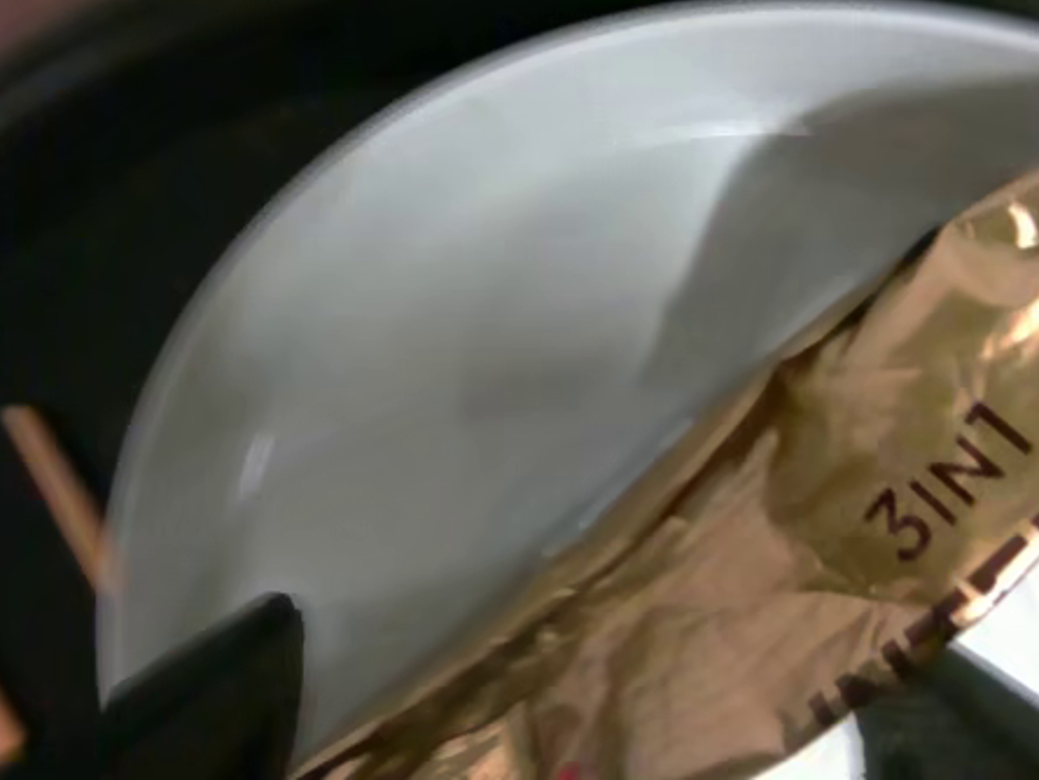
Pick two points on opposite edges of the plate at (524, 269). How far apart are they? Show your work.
Actual size ~ 13.5 cm
Edges: (119, 589), (954, 10)
Size in pixels = sqrt((954 - 119)**2 + (589 - 10)**2) = 1016 px
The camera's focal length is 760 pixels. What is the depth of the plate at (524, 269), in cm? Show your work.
Depth = focal length * actual size / size in pixels = 760 * 13.5 / 1016 = 10.1 cm
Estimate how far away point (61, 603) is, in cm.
14.5
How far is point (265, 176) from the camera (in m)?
0.122
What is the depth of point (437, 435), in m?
0.119
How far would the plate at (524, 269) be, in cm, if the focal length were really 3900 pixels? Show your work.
Depth = focal length * actual size / size in pixels = 3900 * 13.5 / 1016 = 51.8 cm
